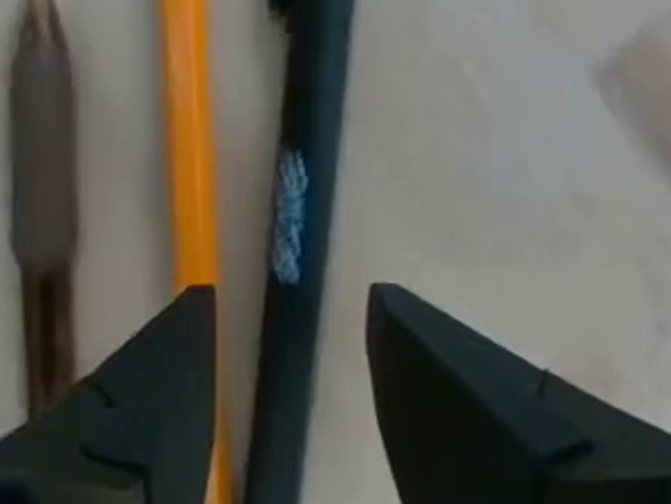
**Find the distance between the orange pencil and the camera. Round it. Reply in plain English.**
That's 12 cm.

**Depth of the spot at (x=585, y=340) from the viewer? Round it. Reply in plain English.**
The depth is 13 cm.

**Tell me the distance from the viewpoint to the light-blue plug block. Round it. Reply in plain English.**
I can't see the light-blue plug block here.

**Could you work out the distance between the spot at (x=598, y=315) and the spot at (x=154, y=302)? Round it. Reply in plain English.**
~8 cm

